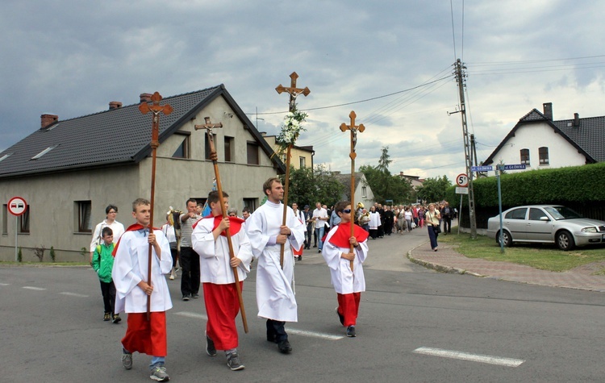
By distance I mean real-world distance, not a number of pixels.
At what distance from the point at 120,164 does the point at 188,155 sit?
10.5ft

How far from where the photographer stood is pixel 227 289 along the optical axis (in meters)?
5.50

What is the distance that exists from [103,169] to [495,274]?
16860 millimetres

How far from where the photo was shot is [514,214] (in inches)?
728

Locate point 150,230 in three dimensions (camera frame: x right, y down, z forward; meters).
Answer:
(-1.48, 0.38, 5.08)

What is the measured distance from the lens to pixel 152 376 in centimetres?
493

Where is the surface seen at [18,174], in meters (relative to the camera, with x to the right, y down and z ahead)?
(-14.23, -0.85, 26.06)

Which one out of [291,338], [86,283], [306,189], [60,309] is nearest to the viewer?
[291,338]

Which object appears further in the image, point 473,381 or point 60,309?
point 60,309

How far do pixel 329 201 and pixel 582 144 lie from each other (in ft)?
76.9

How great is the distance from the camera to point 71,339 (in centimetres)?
686

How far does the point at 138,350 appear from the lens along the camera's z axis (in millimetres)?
5148

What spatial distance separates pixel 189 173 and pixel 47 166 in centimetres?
733

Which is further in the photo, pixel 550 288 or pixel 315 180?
pixel 315 180

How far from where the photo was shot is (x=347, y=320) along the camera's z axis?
21.2 ft

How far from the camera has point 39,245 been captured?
25.3m

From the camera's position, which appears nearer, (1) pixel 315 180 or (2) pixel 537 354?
(2) pixel 537 354

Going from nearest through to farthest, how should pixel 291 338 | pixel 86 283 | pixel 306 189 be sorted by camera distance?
pixel 291 338
pixel 86 283
pixel 306 189

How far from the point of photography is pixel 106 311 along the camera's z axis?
816cm

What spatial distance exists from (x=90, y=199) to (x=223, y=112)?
7456 mm

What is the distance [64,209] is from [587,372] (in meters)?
23.6

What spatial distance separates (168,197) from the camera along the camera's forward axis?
22297 millimetres

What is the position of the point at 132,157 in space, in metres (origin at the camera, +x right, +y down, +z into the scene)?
(-6.70, -1.34, 20.55)
